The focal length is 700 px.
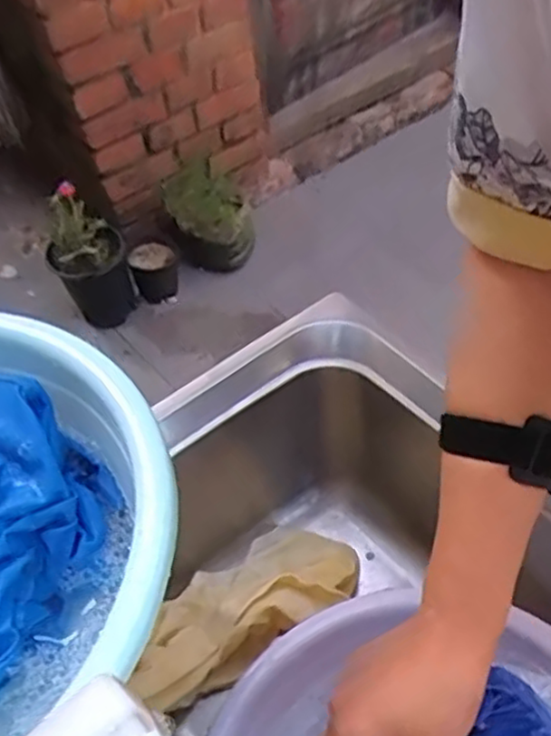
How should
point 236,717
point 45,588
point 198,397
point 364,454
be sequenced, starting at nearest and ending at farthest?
1. point 45,588
2. point 236,717
3. point 198,397
4. point 364,454

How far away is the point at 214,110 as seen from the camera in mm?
1696

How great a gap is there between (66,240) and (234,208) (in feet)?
1.17

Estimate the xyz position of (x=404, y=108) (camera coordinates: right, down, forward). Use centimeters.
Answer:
(37.8, -73.1, 210.9)

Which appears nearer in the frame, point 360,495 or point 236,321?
point 360,495

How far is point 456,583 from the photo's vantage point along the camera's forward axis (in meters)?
0.36

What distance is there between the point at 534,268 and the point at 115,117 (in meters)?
1.39

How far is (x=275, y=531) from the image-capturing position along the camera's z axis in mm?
664

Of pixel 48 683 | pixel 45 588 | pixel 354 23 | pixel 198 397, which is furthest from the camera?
pixel 354 23

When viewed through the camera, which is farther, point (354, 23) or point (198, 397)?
point (354, 23)

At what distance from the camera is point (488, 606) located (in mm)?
356

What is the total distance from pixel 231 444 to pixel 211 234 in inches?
46.53

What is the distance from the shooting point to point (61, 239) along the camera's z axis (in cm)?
157.3

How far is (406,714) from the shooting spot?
0.34 meters

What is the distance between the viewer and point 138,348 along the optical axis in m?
1.64

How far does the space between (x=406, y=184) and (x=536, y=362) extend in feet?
5.73

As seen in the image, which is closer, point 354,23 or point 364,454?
point 364,454

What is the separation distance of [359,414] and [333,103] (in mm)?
1599

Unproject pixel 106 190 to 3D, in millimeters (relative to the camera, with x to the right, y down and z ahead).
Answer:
(-354, -371, 1651)

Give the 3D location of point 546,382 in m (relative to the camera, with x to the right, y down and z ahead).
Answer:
(0.139, 0.007, 0.351)

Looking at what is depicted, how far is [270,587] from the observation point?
587 millimetres

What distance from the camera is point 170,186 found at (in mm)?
1681

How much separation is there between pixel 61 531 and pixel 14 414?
0.07 m
